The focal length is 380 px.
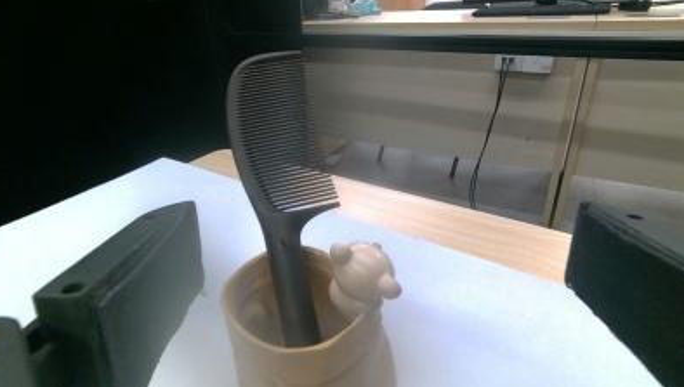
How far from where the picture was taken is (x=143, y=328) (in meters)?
0.067

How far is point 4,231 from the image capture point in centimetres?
40.1

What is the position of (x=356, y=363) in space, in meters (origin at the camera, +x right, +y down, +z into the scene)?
(0.007, 0.074, 0.165)

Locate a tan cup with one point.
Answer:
[306, 346]

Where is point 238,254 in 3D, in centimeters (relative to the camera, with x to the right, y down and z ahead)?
(-9.2, 5.4, 33.7)

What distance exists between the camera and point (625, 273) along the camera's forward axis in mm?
72

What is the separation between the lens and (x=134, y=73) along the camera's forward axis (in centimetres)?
122.5

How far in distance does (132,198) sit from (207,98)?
111.1cm

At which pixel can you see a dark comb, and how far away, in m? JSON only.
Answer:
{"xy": [280, 144], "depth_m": 0.218}

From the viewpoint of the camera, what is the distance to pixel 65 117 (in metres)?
1.091

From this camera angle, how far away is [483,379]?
0.215m

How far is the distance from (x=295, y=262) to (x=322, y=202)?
37mm

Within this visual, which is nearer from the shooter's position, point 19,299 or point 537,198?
point 19,299

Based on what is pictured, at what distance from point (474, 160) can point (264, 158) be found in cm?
136.7

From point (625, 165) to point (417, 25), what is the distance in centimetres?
81.4

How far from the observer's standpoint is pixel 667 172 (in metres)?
1.118

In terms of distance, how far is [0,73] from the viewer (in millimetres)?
961

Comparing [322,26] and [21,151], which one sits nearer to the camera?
[21,151]

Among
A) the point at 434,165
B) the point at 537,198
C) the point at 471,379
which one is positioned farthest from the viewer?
the point at 434,165
